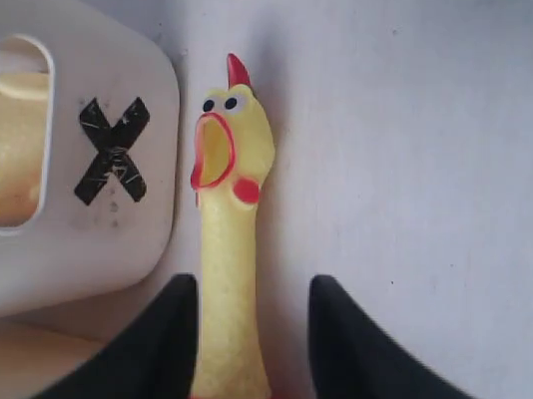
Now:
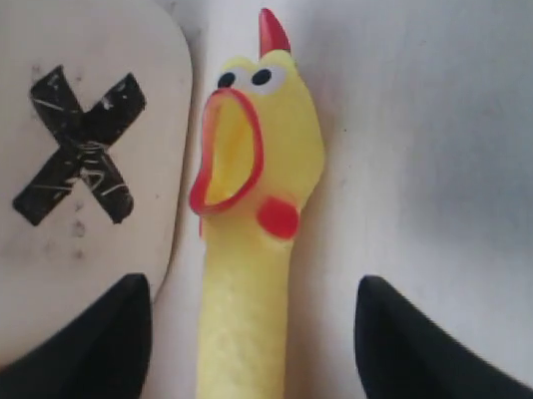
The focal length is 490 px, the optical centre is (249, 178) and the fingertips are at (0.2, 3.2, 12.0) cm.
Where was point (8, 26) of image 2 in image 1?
[63, 76]
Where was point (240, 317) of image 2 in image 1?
[226, 253]
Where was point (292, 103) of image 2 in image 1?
[252, 119]
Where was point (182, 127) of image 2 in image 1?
[174, 129]
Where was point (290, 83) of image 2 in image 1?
[250, 106]
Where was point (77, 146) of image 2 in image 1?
[109, 150]
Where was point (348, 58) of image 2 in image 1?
[288, 80]
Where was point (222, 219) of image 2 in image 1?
[210, 194]
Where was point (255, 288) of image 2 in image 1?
[234, 235]
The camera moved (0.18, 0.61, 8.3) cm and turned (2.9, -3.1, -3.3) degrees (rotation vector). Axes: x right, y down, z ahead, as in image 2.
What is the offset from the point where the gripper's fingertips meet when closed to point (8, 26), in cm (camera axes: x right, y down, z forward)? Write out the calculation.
In image 1: (63, 76)
Lens distortion: small
Without the rotation = (63, 76) rotated by (-2.9, 3.1, 3.3) degrees = (100, 94)
Parallax in x = 100 − 8 = 92 px
Pixels from centre = 100 − 249 = -149 px
Depth = (focal length × move right − pixels from centre × move ahead) / parallax = (490 × 0.18 − (-149) × 8.3) / 92 = (88.2 − (-1236.7)) / 92 = 1324.9 / 92 = 14.4 cm
Right of the camera ≈ -7.0 cm
Down from the camera ≈ -4.4 cm
From the fingertips = (right, down, depth) − fingertips = (-7.0, -4.4, 14.4) − (0.2, 3.2, 12.0) = (-7.2, -7.6, 2.4) cm
Between the fingers? no
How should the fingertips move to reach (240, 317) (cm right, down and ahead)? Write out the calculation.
In image 1: (226, 253)
Lens distortion: small
Without the rotation = (226, 253) rotated by (-2.9, 3.1, 3.3) degrees = (247, 278)
Parallax in y = 278 − 317 = -39 px
Pixels from centre = 278 − 178 = 100 px
Depth = (focal length × move down − pixels from centre × move ahead) / parallax = (490 × 0.61 − 100 × 8.3) / (-39) = (298.9 − 830) / (-39) = -531.1 / (-39) = 13.6 cm
Right of the camera = (x − centre x) × depth / focal length = (240 − 249) × 13.6 / 490 = -0.2 cm
Down from the camera = (y − centre y) × depth / focal length = (317 − 178) × 13.6 / 490 = 3.9 cm
From the fingertips = (right, down, depth) − fingertips = (-0.2, 3.9, 13.6) − (0.2, 3.2, 12.0) = (-0.4, 0.7, 1.6) cm
Between the fingers? maybe
